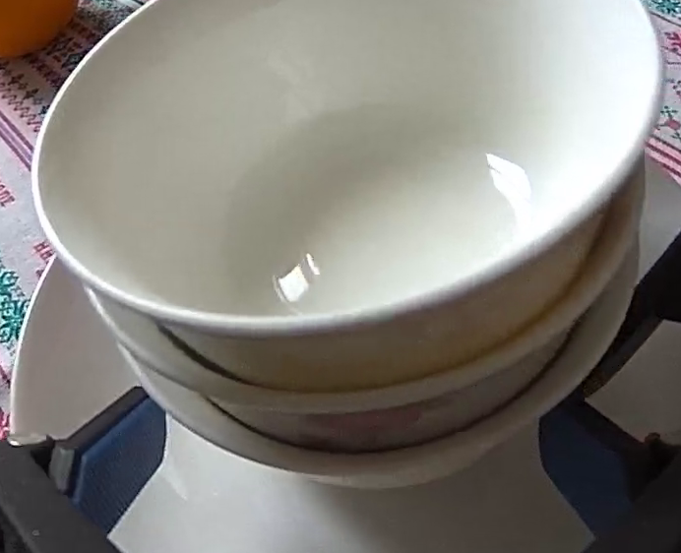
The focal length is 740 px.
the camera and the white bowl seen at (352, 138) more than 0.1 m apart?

Yes.

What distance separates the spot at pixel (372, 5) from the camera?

Maybe 0.151 m.

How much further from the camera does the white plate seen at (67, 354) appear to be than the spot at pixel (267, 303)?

The white plate seen at (67, 354) is farther by 0.042 m.

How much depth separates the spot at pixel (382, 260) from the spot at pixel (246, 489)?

The spot at pixel (246, 489) is 0.036 m farther back.

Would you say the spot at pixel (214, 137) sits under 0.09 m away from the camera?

No.

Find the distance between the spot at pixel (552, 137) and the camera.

About 0.138 m from the camera.

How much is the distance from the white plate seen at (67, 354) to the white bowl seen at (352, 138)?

approx 0.095 m

